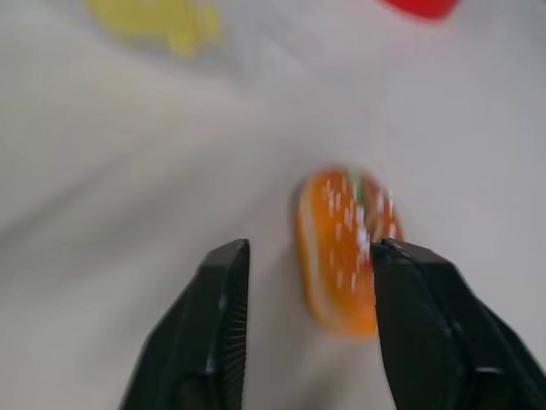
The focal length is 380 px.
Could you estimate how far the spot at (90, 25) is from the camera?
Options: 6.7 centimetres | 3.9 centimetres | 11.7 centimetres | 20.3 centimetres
20.3 centimetres
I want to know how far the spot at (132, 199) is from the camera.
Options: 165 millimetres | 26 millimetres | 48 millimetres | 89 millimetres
165 millimetres
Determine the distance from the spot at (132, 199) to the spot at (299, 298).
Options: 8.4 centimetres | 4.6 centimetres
8.4 centimetres
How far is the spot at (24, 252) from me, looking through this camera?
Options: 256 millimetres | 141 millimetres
141 millimetres
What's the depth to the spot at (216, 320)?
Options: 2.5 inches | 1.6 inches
2.5 inches
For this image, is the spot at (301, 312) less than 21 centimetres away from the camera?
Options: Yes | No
Yes
